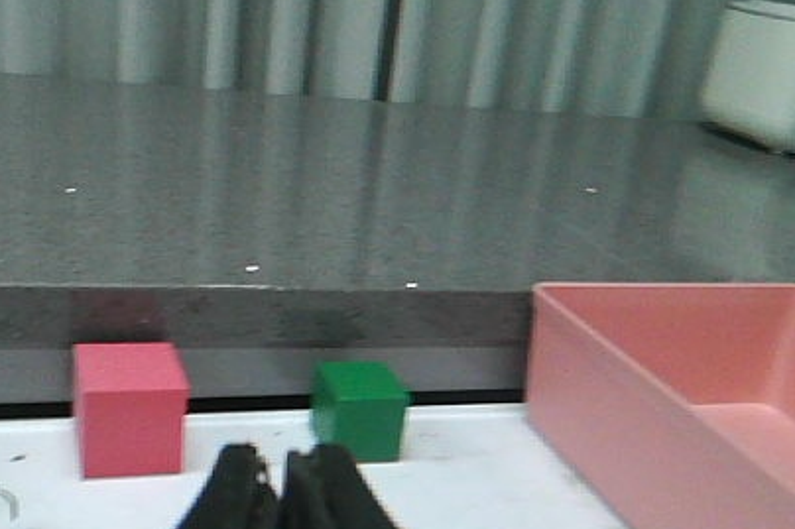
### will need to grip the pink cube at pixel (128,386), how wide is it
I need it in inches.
2.4 inches

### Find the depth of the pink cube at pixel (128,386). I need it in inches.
21.7 inches

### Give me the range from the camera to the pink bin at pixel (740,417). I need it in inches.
29.0 inches

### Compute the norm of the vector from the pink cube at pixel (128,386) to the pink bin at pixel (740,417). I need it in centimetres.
47.2 centimetres

